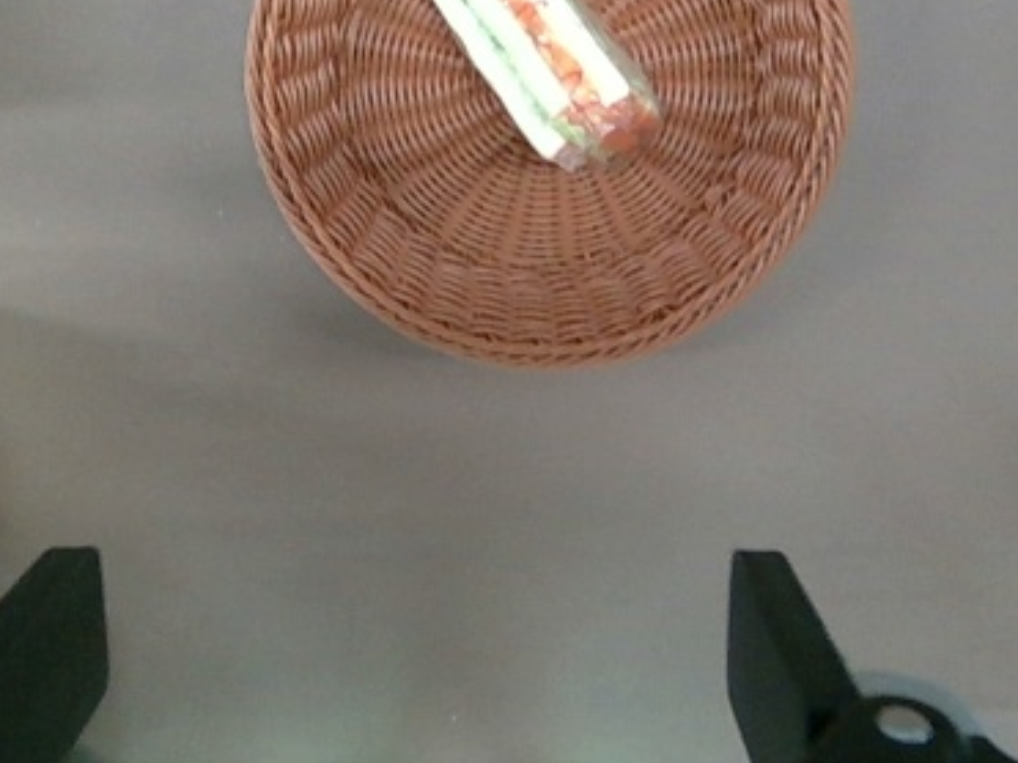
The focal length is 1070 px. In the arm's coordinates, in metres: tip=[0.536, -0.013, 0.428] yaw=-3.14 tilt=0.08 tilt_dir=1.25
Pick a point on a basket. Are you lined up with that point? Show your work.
Basket: pixel (506, 259)
Spot straight below the gripper: (496, 137)
Gap right in the image ≈ 0.005 m
Gap up in the image ≈ -0.067 m
Image right, in the arm's axes = (cos(yaw), sin(yaw)) = (cos(-3.14), sin(-3.14)) = (-1.000, -0.002)
Image up, in the arm's axes = (-sin(yaw), cos(yaw)) = (0.002, -1.000)
Move = gap right × image right + gap up × image up = 0.005 × (-1.000, -0.002) + (-0.067) × (0.002, -1.000) = (-0.005, 0.067) m
Goal = tip + move = (0.536, -0.013) + (-0.005, 0.067) = (0.531, 0.054) m
Length of the move = √((-0.005)² + 0.067²) = 0.067 m
Lined up (within 0.02 m)? 0.067 ≥ 0.02, so no
